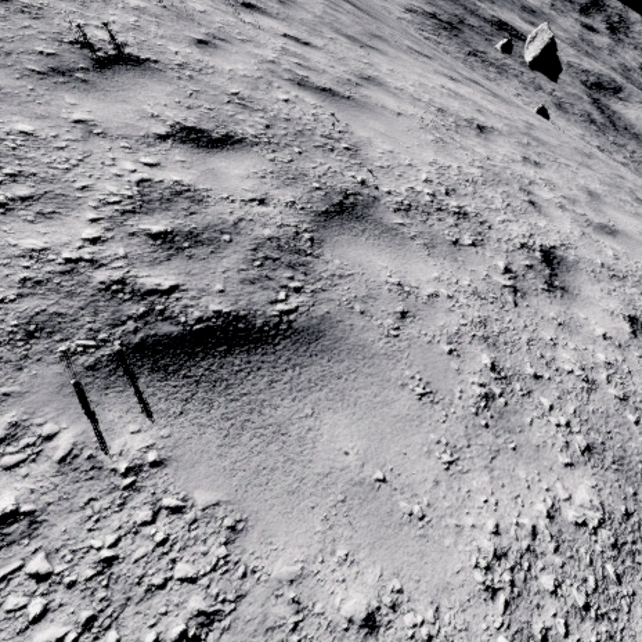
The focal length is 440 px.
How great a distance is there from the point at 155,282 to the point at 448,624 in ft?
6.13

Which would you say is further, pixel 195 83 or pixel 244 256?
pixel 195 83

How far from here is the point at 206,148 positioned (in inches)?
127

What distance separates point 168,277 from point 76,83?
6.34 ft

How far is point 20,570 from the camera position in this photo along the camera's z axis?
52.1 inches

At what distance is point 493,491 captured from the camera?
2.03 m

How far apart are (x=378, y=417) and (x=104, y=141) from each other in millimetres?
2379

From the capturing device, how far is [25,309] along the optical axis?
6.15 feet

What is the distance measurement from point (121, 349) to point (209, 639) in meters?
1.03

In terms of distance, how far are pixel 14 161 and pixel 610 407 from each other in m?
3.82

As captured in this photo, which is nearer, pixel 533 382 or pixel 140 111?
pixel 533 382

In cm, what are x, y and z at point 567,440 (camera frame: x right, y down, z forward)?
(141, 68, 244)

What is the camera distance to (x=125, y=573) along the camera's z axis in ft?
4.57

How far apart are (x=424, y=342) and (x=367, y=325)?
366mm

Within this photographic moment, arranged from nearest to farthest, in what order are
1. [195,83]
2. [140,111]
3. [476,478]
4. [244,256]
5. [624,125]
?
[476,478] < [244,256] < [140,111] < [195,83] < [624,125]

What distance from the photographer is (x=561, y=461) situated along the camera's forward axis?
231cm

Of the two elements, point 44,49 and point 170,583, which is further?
point 44,49

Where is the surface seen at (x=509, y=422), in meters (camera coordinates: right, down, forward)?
(1.04, 0.55, 2.37)

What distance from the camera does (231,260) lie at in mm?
2490

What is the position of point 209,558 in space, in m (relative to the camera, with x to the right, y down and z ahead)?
(-0.35, 0.75, 1.49)

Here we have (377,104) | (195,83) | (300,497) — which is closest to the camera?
(300,497)

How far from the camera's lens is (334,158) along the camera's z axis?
3883mm

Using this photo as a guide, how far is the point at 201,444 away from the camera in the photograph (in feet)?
5.67
